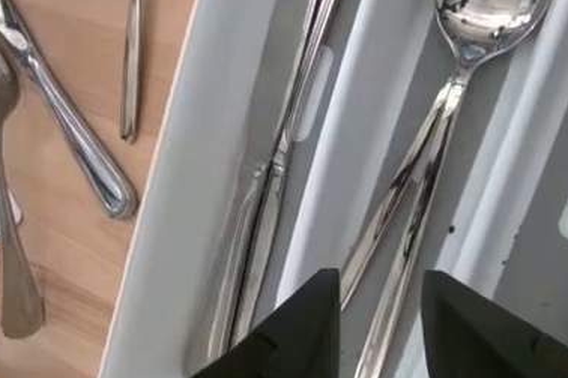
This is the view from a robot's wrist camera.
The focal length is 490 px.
Measure how far the spoon at [463, 87] is from the gripper's fingertips. No need to be exact.
~11 centimeters
